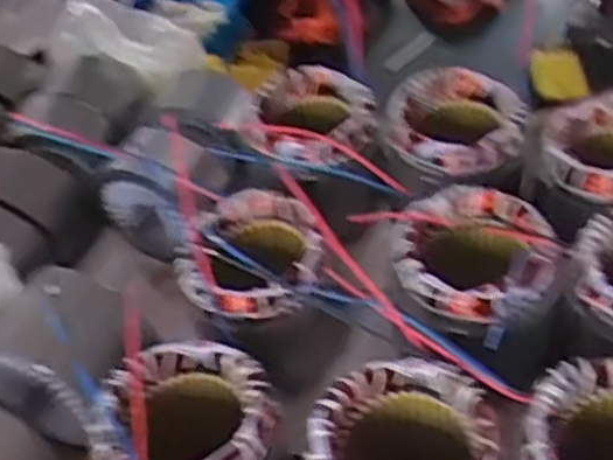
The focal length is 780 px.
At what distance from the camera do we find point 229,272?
718 mm

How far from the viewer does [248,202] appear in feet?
2.58

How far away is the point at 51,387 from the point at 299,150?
13.80 inches

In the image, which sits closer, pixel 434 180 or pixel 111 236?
pixel 434 180

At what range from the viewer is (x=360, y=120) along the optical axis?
2.848ft

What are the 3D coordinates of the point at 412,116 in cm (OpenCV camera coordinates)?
(11.9, -12.8, 88.1)

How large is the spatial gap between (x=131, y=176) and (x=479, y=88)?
15.73 inches

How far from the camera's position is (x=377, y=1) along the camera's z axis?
1.47 metres

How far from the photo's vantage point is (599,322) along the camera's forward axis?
2.194ft

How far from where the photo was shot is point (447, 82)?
88.8 centimetres

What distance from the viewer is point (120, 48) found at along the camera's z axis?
1014 mm

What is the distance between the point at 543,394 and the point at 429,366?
3.43 inches

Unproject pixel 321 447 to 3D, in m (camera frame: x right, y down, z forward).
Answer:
(0.011, 0.165, 0.594)

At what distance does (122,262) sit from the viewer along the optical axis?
94.9cm

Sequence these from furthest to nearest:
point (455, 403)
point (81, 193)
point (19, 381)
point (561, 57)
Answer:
point (561, 57) → point (81, 193) → point (19, 381) → point (455, 403)

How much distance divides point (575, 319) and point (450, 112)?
1.003 ft

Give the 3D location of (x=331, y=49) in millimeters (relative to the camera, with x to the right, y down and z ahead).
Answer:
(39, -291, 1265)

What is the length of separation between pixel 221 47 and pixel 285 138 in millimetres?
355

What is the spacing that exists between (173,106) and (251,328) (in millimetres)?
334

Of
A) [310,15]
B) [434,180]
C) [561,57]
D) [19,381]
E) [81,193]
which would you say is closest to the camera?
[19,381]

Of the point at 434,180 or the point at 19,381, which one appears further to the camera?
the point at 434,180

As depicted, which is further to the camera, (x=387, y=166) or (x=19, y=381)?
(x=387, y=166)

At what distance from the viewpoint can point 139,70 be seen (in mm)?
1017
